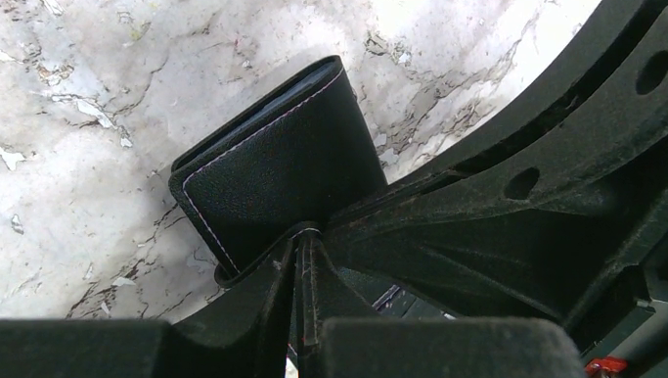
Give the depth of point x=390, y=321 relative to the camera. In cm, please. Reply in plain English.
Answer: Around 3.4 cm.
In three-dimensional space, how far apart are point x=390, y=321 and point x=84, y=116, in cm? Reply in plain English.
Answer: I get 11.6 cm.
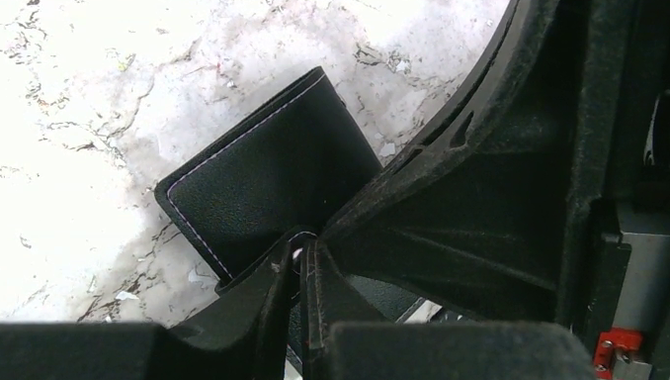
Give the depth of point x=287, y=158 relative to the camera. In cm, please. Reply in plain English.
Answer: Around 14.8 cm.
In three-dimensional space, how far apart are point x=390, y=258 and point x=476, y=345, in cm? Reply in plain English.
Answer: I get 9.9 cm.
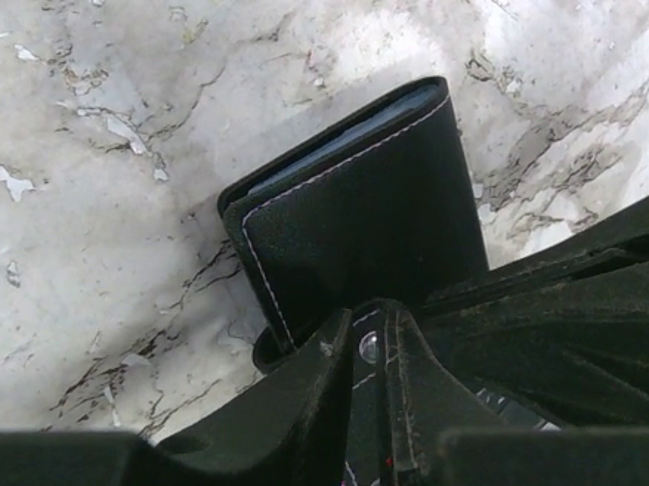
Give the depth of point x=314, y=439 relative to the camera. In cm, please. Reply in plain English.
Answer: Around 8.2 cm.
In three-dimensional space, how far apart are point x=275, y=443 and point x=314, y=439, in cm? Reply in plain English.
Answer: I get 1.0 cm.
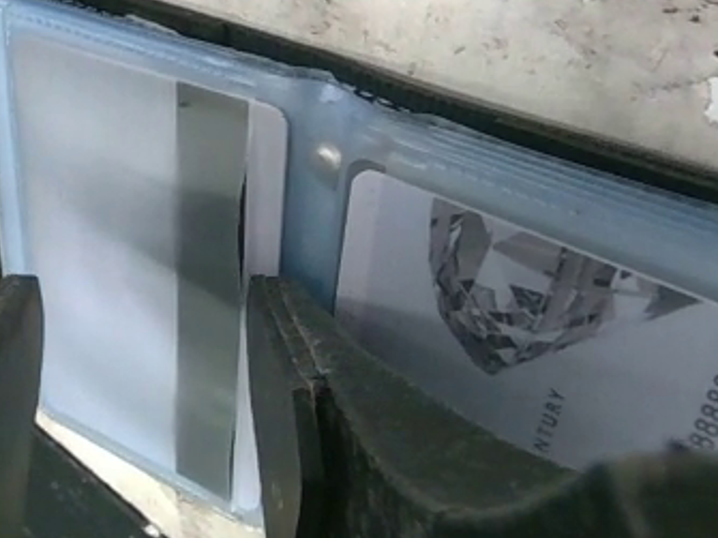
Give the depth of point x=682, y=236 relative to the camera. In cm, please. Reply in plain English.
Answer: Around 10.9 cm.
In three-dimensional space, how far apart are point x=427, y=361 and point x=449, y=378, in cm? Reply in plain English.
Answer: I get 0.4 cm.
